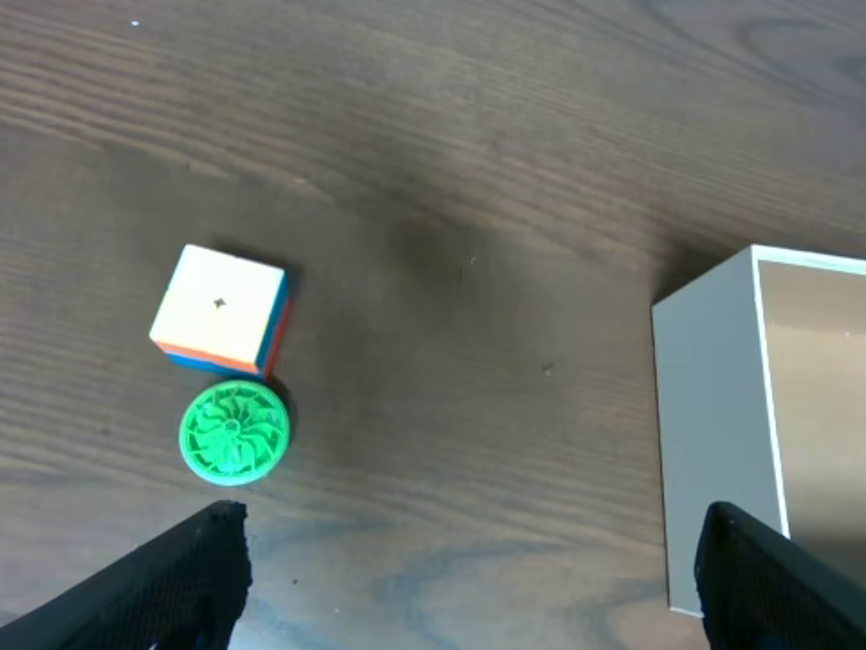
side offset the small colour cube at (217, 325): Left by 0.12 m
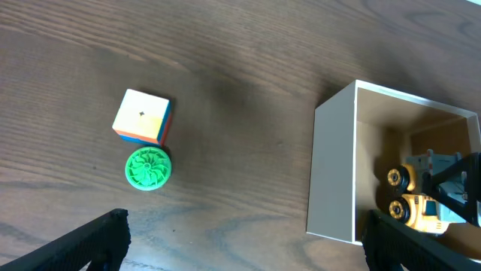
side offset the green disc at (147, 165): Left by 0.11 m
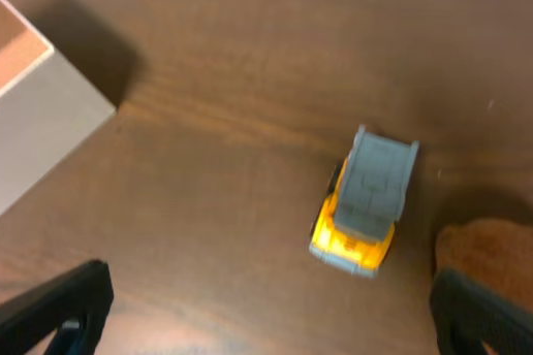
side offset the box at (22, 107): Left by 0.21 m
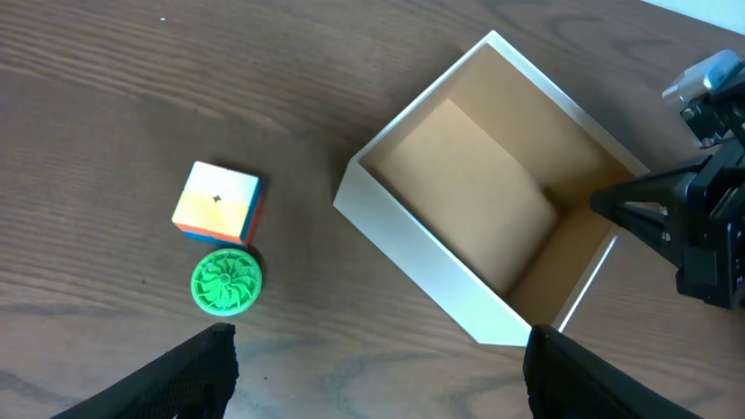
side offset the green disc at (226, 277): Left by 0.11 m
